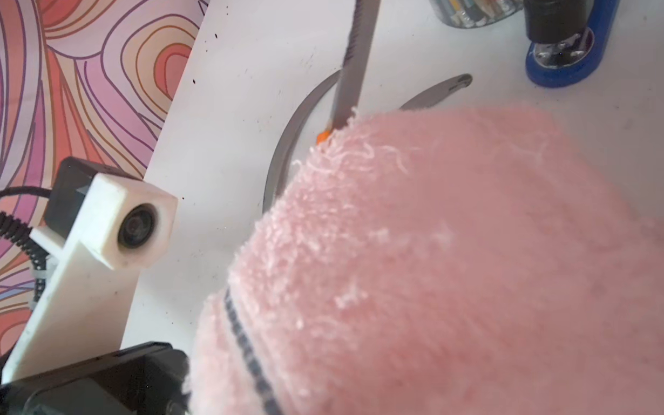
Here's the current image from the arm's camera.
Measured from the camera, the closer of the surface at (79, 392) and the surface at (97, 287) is the surface at (79, 392).
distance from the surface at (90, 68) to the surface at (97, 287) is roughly 20.5 inches
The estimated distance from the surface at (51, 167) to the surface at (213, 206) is 12.0 inches.
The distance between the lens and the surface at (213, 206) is 16.6 inches.
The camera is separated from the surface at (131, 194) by 5.0 inches.
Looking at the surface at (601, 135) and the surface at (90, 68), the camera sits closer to the surface at (601, 135).
